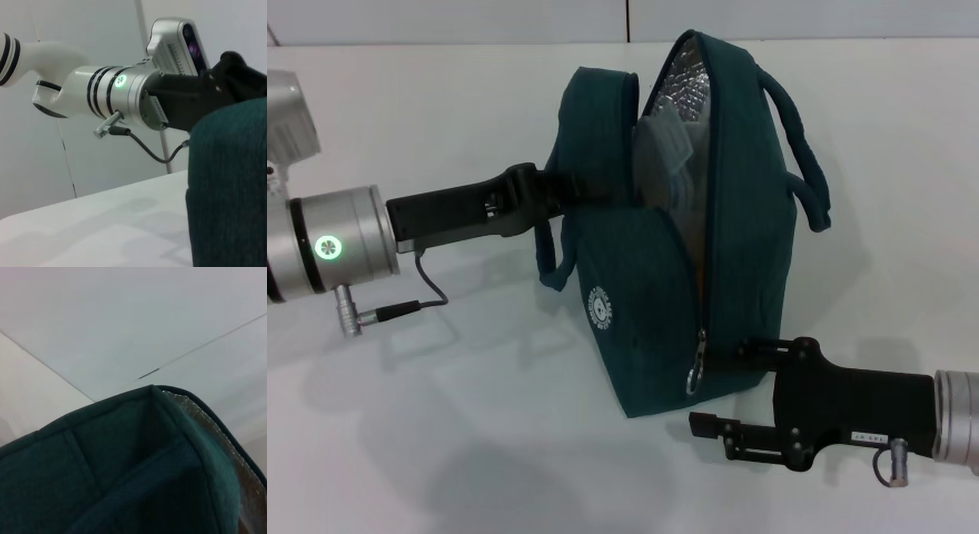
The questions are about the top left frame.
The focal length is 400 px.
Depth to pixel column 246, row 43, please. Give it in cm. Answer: It's 84.2 cm away.
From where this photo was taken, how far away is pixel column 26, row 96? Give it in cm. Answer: It's about 137.0 cm away.
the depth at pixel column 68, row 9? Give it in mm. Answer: Looks like 1314 mm.
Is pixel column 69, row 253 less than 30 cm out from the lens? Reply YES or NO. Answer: NO
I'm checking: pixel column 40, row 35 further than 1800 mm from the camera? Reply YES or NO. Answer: NO
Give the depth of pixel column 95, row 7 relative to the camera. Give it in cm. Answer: Around 132.5 cm.
